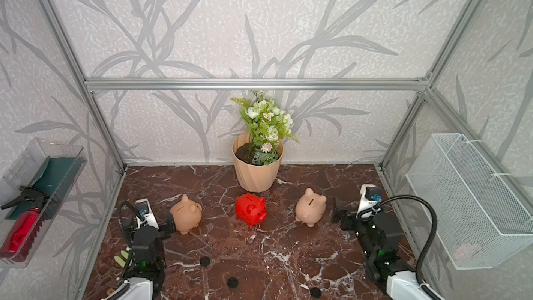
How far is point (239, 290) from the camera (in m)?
0.881
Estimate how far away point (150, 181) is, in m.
1.174
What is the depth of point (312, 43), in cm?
88.3
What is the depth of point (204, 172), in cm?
120.5
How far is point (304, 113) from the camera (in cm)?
108.0
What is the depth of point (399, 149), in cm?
115.7
